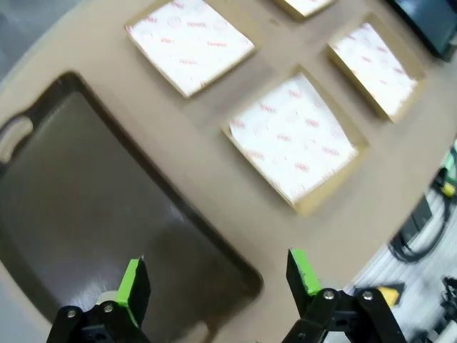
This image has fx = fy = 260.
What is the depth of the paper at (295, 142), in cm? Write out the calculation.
True span ≈ 13.2 cm
Opposite edges: (263, 98), (323, 181)
Span in the image = sqrt((323 - 263)^2 + (181 - 98)^2) = 102 px
Distance from the camera = focal length * true span / span in the image = 260 * 13.2 / 102 = 33.6 cm
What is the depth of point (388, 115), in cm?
29.6
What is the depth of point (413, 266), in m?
0.473
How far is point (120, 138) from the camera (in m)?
0.303
